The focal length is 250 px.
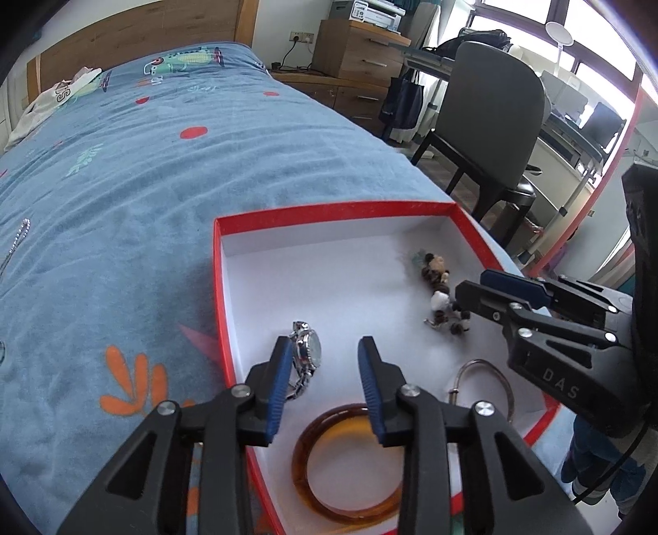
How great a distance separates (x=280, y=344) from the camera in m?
0.11

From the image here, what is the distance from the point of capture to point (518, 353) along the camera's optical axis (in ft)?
0.27

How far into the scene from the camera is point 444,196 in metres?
0.31

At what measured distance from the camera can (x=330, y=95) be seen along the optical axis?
49.05 inches

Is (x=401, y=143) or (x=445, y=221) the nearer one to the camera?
(x=445, y=221)

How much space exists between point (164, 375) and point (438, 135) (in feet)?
3.43

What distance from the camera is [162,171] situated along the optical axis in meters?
0.22

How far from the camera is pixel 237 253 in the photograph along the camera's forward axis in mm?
171

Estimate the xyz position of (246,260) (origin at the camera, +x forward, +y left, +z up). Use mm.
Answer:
(172, 56, 12)

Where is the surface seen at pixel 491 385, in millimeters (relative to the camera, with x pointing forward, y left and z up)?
(150, -127, -83)

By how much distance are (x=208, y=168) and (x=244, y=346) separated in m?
0.20

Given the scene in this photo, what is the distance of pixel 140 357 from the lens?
0.12m

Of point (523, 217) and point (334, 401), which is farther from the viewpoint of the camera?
point (523, 217)

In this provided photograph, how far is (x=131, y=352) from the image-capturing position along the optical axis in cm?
11.5

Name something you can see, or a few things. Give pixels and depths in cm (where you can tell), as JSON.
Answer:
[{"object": "thin metal bangle", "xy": [483, 385]}, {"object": "brown beaded bracelet", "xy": [442, 296]}, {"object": "amber bangle", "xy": [350, 457]}, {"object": "silver watch", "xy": [306, 362], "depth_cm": 13.2}]

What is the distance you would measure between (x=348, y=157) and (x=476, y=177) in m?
0.65

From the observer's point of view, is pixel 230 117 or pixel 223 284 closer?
pixel 223 284

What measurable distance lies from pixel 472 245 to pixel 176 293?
0.23 metres
